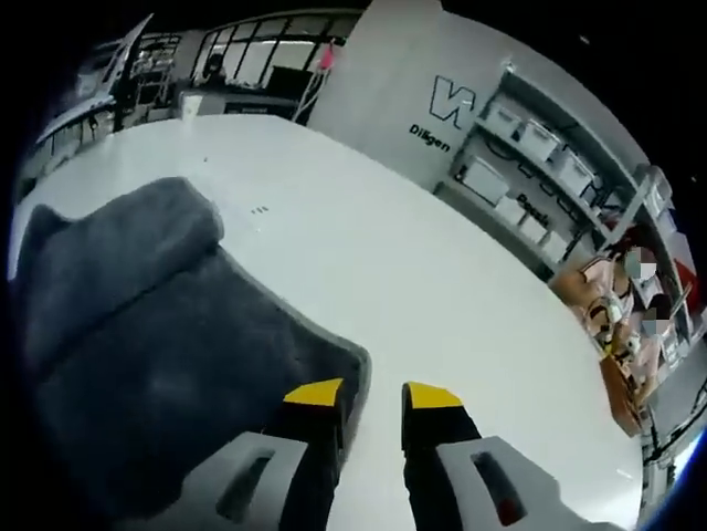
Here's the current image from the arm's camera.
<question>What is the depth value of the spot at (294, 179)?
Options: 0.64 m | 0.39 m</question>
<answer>0.39 m</answer>
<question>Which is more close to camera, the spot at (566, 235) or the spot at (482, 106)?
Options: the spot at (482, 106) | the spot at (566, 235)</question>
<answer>the spot at (482, 106)</answer>
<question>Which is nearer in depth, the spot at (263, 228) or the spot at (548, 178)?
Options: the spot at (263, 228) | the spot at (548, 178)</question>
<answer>the spot at (263, 228)</answer>
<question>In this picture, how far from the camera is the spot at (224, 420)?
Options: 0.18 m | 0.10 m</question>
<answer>0.10 m</answer>
